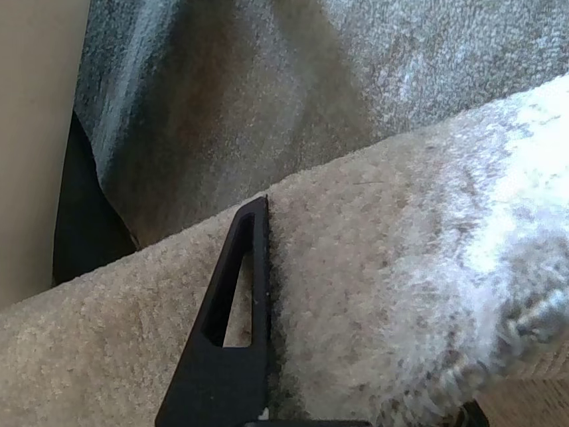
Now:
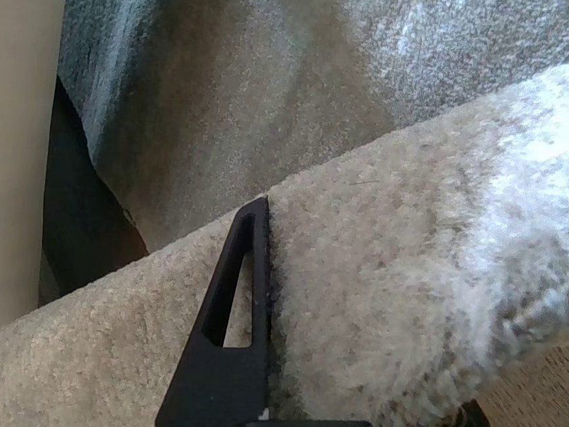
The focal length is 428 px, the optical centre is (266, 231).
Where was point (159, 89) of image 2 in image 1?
[168, 120]
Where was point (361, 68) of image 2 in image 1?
[364, 111]
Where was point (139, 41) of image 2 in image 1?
[149, 73]
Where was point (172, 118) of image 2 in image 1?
[180, 148]
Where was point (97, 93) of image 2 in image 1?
[107, 120]
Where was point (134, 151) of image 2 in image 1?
[142, 178]
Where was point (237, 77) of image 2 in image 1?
[244, 113]
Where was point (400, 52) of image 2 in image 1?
[402, 98]
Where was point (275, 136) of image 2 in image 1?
[280, 172]
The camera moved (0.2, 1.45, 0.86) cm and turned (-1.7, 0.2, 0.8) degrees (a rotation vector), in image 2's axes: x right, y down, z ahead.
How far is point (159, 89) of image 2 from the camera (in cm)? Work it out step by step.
Same point in image 1: (168, 120)
Lens distortion: small
With the camera's turn undone = (168, 120) rotated by (1.7, -0.2, -0.8) degrees = (164, 108)
Disparity in y = 108 − 89 = 19 px
Pixels from centre = 108 − 231 = -123 px
Depth = (focal length × move down − pixels from centre × move ahead) / disparity = (428 × 1.45 − (-123) × 0.86) / 19 = (620.6 − (-105.78)) / 19 = 726.38 / 19 = 38.2 cm
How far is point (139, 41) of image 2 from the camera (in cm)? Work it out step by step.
Same point in image 1: (149, 73)
Lens distortion: small
With the camera's turn undone = (149, 73) rotated by (1.7, -0.2, -0.8) degrees = (144, 60)
Disparity in y = 60 − 41 = 19 px
Pixels from centre = 60 − 231 = -171 px
Depth = (focal length × move down − pixels from centre × move ahead) / disparity = (428 × 1.45 − (-171) × 0.86) / 19 = (620.6 − (-147.06)) / 19 = 767.66 / 19 = 40.4 cm
